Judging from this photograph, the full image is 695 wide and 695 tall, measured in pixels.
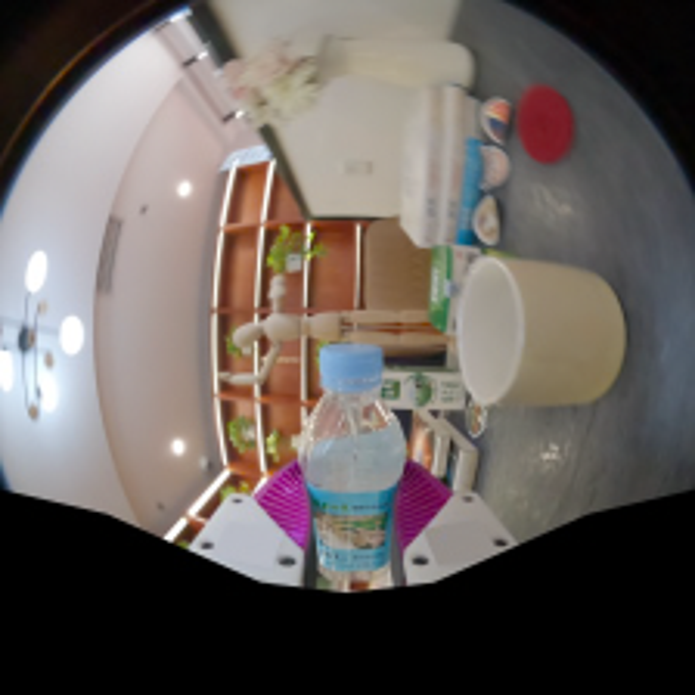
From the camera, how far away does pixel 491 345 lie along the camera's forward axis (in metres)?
0.16

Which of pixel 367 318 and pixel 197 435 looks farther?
pixel 197 435

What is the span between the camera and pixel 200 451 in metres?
2.28

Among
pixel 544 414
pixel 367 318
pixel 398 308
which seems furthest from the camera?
pixel 398 308

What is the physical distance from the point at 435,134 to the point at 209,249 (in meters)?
2.62

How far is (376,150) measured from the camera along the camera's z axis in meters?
0.66

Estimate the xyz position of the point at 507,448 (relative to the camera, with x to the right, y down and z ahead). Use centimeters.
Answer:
(16.3, 10.6, 23.1)

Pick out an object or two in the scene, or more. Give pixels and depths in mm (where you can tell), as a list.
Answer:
- grey table (597, 466)
- red disc (550, 122)
- clear plastic water bottle (355, 460)
- white cup (538, 330): 95 mm

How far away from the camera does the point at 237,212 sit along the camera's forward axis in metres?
2.38

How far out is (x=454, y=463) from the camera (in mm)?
308

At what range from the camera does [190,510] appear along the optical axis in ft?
5.56

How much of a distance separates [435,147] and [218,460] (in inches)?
119.97

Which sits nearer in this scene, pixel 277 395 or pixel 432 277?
pixel 432 277

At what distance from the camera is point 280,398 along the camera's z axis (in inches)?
93.49

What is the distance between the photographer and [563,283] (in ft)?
0.33

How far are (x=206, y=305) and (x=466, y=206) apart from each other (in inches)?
100.91

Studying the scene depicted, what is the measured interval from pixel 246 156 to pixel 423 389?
935 millimetres

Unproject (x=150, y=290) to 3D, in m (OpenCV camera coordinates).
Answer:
(-1.501, -0.422, 1.603)
